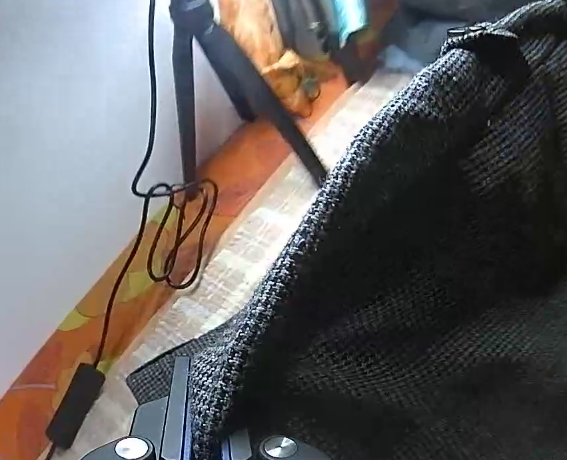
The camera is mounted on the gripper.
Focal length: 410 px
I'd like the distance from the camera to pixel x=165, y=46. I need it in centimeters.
From the lens, pixel x=165, y=46 is about 28 centimeters away.
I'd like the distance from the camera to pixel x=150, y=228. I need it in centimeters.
From the lens, pixel x=150, y=228 is about 34 centimeters away.
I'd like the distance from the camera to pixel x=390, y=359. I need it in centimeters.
From the lens, pixel x=390, y=359 is about 14 centimeters away.
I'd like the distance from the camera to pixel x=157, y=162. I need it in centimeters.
From the lens, pixel x=157, y=162 is about 32 centimeters away.
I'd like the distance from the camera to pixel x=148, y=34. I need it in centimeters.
From the lens, pixel x=148, y=34 is about 26 centimeters away.
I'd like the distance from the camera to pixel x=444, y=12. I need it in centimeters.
From the lens, pixel x=444, y=12 is about 31 centimeters away.
